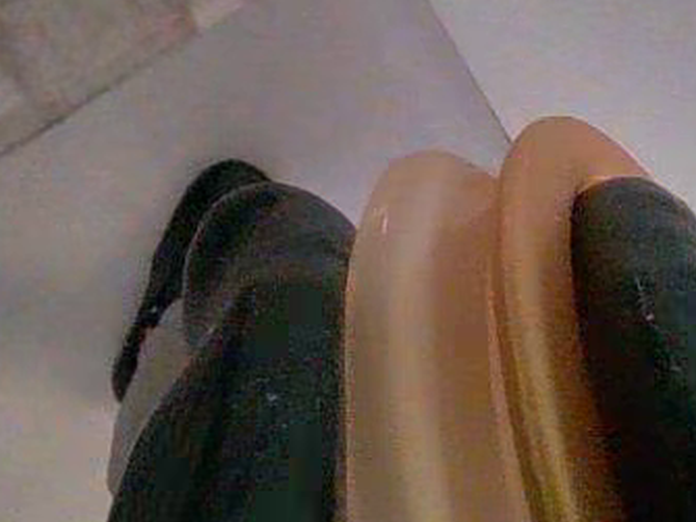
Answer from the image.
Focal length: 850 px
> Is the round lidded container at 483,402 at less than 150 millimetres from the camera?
yep
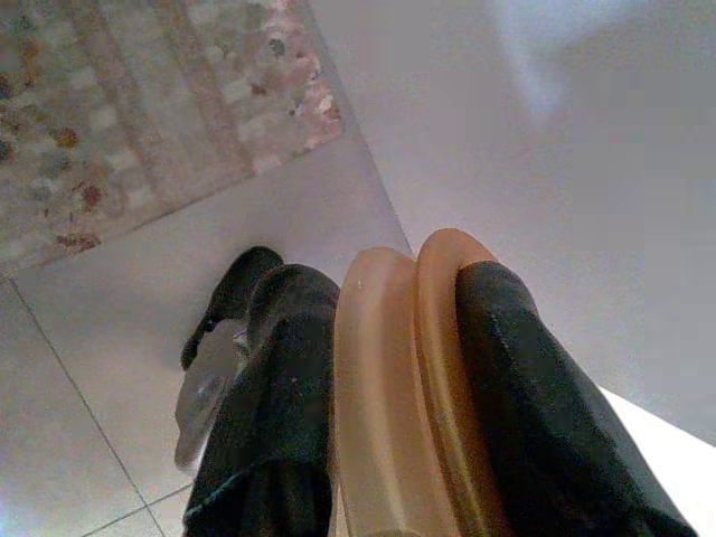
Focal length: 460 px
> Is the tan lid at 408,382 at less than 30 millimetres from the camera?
nope
